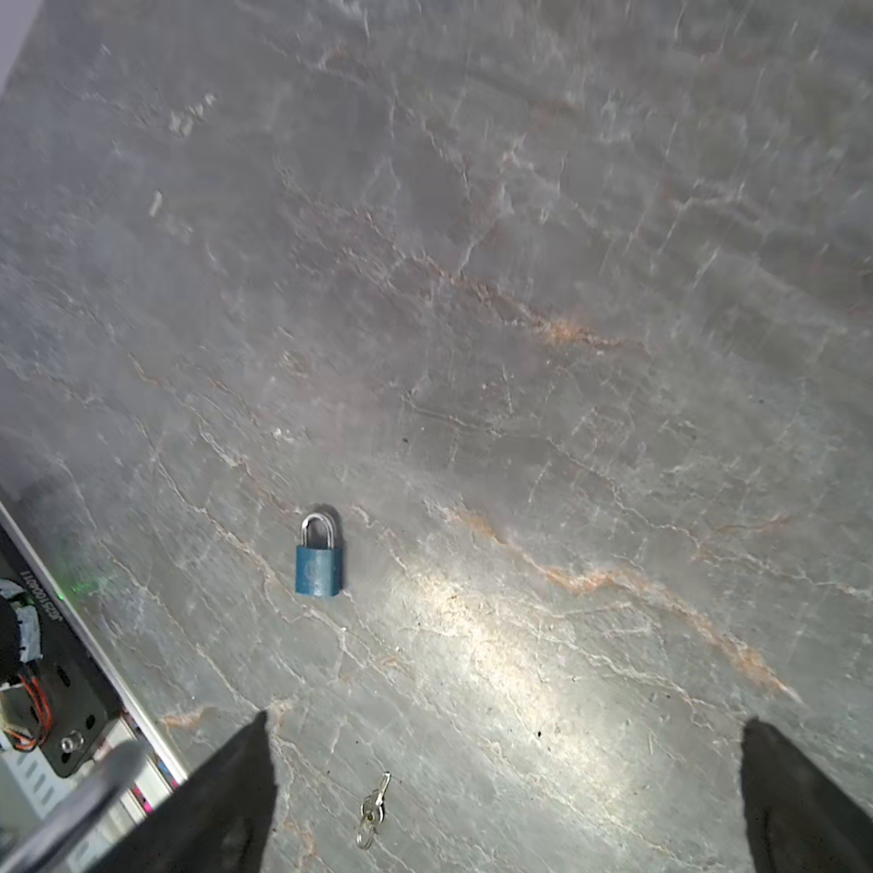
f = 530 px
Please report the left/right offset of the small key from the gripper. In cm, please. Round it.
Around 7 cm to the left.
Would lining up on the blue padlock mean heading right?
No.
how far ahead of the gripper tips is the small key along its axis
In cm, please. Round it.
12 cm forward.
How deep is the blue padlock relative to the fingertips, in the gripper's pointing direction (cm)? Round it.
17 cm in the pointing direction.
